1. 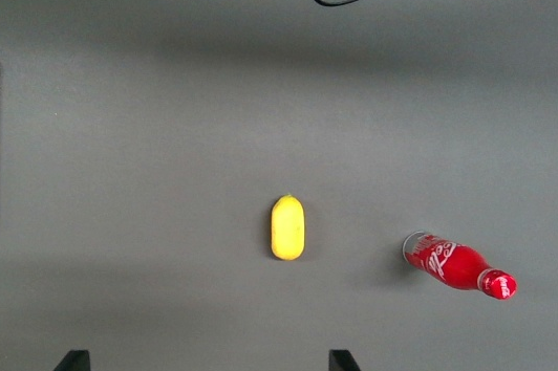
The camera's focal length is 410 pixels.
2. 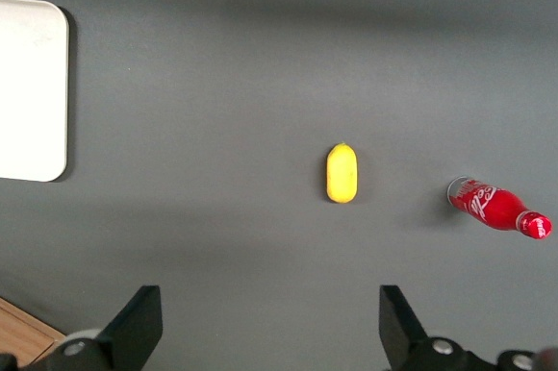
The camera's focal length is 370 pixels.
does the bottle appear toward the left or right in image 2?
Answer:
Right
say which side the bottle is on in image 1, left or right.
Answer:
Right
